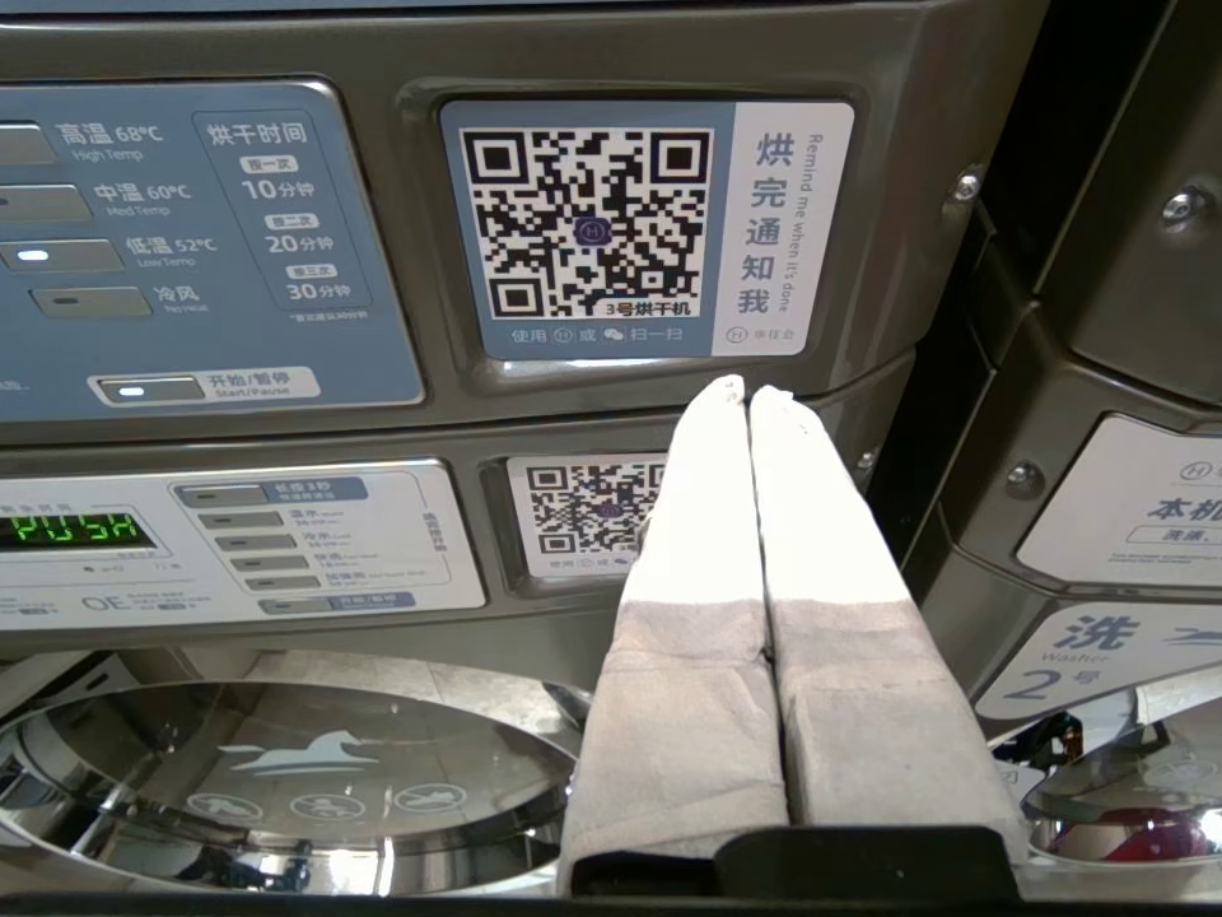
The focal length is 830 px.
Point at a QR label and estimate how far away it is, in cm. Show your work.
Pixel: (587, 192)
Edge pixels: (475, 225), (707, 221)
Size in pixels = √((707 - 475)² + (225 - 221)²) = 232 px
True size ≈ 6.5 cm
Depth = focal length · true size / size in pixels = 830 · 6.5 / 232 = 23.3 cm
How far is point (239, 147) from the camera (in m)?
0.20
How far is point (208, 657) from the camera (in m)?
0.43
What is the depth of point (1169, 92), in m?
0.24
